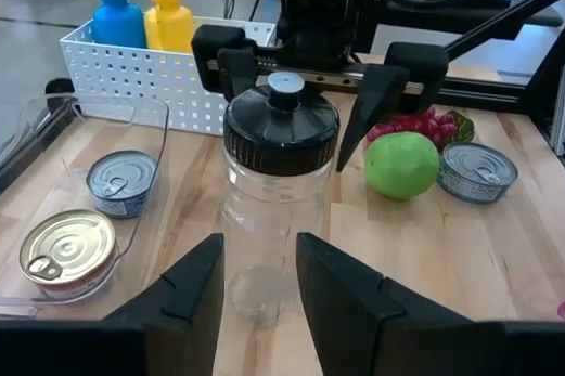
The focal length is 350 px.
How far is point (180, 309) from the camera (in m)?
0.061
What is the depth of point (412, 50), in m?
0.243
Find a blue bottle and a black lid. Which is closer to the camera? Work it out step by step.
Blue bottle: pixel (117, 16), depth ≈ 50.9 cm
Black lid: pixel (282, 119), depth ≈ 19.3 cm
Depths: 19.3 < 50.9
Closer to the camera: black lid
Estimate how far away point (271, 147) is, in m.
0.185
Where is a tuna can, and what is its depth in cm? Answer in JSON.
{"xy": [477, 176], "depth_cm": 42.5}
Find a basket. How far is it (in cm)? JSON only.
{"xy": [113, 70], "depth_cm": 49.3}
